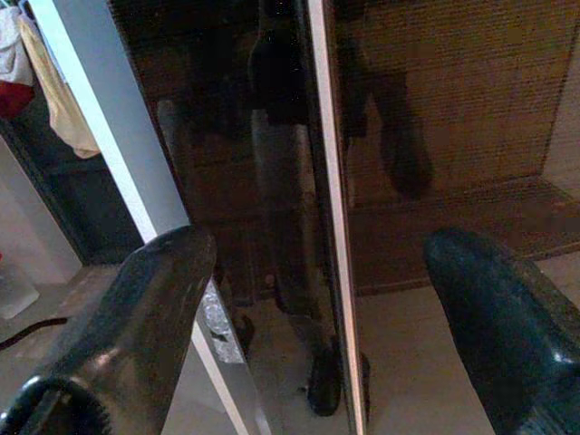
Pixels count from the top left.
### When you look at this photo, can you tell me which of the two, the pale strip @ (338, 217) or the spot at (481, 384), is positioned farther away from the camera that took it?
The pale strip @ (338, 217).

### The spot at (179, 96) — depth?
12.1 cm.

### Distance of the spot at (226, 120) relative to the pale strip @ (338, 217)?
5.0 cm.

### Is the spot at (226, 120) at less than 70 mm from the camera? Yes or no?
No.

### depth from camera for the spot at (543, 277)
6.9 cm.

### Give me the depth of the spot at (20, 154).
103.5 cm.

